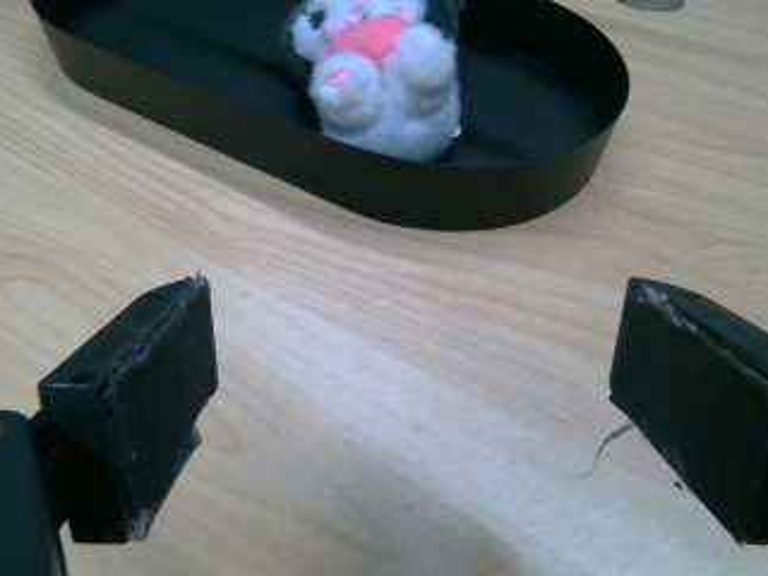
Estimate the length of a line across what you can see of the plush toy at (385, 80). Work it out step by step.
Actual span ~ 5.1 cm
Opposite edges: (308, 80), (457, 80)
Span in the image = 457 - 308 = 149 px
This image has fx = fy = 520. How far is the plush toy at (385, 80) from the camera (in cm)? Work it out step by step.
Distance from the camera = focal length * actual span / span in the image = 520 * 5.1 / 149 = 17.8 cm
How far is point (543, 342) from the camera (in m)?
0.165
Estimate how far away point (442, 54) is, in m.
0.171
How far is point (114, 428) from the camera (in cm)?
6.4
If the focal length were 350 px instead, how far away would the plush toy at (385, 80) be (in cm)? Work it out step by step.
Distance from the camera = focal length * actual span / span in the image = 350 * 5.1 / 149 = 12.0 cm
